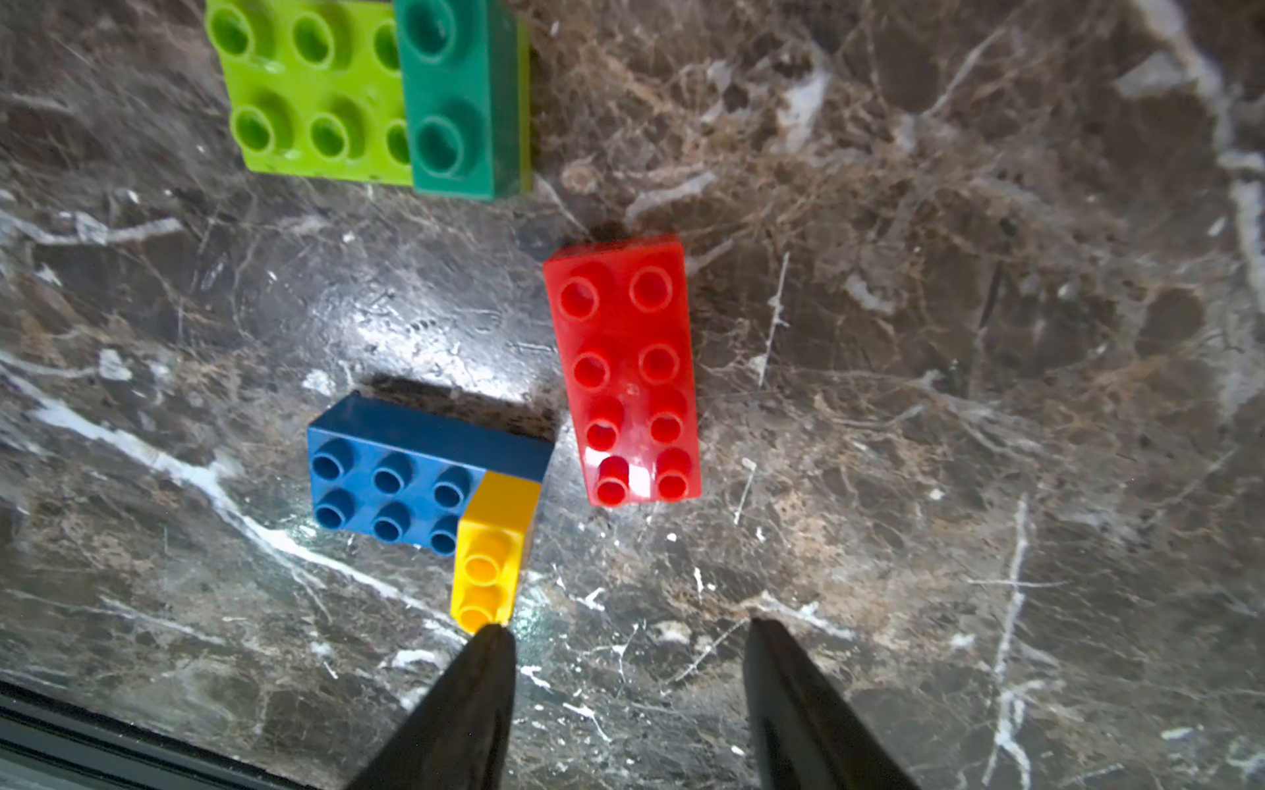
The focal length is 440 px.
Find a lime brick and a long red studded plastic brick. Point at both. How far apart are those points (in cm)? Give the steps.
Lime brick: at (309, 58), depth ≈ 9.3 cm
Long red studded plastic brick: at (617, 286), depth ≈ 10.0 cm
Offset across the image ≈ 7.7 cm
Depth offset = 10.0 − 9.3 = 0.7 cm
Straight-line distance = √(offset across the image² + depth offset²) = √(7.7² + 0.7²) = 7.7 cm
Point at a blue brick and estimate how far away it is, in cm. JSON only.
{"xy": [397, 465], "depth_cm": 12.0}
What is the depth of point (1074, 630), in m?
0.165
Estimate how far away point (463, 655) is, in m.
0.082
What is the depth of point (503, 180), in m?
0.092
